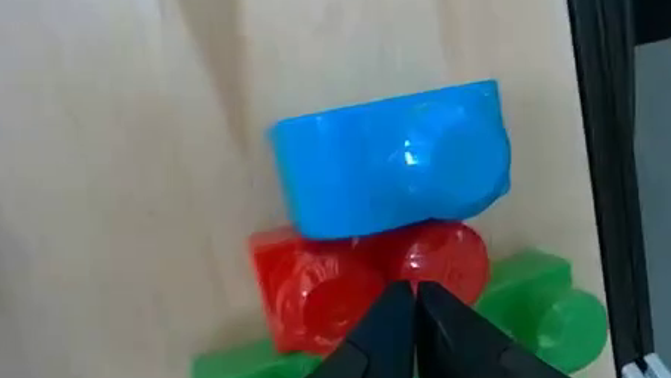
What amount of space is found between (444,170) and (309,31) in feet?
0.214

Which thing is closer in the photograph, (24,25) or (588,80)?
(24,25)

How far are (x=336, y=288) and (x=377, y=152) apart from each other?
0.038 m

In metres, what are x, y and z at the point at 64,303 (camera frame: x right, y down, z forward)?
(-0.076, 0.032, 0.137)

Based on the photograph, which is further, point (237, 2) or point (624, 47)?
point (624, 47)

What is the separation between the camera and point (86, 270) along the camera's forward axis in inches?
5.44

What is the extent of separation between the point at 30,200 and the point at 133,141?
3.0cm

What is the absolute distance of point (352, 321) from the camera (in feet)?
0.408

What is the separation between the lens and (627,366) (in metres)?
0.194

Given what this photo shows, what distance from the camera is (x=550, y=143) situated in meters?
0.174

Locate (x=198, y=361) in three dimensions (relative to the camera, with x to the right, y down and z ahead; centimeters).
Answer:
(-4.2, 5.3, 14.7)

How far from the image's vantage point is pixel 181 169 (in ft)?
0.467

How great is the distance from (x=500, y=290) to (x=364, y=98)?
0.074 metres

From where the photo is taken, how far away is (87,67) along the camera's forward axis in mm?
134

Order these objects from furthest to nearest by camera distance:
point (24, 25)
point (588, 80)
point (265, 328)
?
point (588, 80) > point (265, 328) > point (24, 25)

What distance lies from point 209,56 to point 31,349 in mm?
96

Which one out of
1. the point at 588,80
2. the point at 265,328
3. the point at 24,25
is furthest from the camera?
the point at 588,80

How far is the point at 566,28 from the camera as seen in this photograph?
17.1 centimetres

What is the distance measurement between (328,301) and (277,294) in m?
0.014

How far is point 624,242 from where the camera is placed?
0.615 feet

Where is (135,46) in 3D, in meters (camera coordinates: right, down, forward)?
(-0.054, -0.038, 0.137)

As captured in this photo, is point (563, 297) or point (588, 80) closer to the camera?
point (563, 297)

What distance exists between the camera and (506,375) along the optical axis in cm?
6.1
